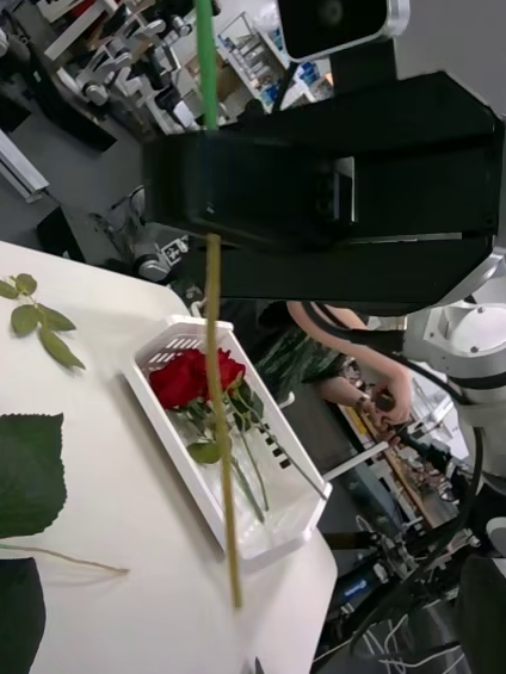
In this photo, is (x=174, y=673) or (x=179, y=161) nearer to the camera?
(x=179, y=161)

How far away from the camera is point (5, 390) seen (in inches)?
19.22

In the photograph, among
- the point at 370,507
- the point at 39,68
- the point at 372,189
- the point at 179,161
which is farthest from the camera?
the point at 370,507

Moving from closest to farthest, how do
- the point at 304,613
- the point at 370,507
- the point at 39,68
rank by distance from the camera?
the point at 304,613, the point at 39,68, the point at 370,507

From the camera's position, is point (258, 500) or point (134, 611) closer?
point (134, 611)

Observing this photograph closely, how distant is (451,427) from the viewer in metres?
2.761

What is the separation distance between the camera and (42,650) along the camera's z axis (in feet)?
1.191

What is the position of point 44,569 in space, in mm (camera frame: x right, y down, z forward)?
(-183, 205, 406)

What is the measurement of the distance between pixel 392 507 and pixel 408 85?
15.507ft

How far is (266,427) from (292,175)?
2.515ft

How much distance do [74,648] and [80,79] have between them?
4.077 metres

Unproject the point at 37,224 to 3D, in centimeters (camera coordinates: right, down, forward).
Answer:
(-106.6, -55.6, 230.5)

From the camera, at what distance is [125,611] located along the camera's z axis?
45.3 cm

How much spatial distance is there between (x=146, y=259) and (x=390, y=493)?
3.479 metres

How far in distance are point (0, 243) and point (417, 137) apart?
0.638m

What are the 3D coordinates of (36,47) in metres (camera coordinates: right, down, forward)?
(-1.682, -2.257, 3.605)

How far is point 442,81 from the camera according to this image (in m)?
0.128

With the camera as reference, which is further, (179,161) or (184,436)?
(184,436)

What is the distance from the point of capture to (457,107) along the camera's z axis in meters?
0.126

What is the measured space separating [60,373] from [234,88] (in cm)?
624.7

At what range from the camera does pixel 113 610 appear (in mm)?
442

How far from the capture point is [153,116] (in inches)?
221.74

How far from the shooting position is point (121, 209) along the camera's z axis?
3.419m
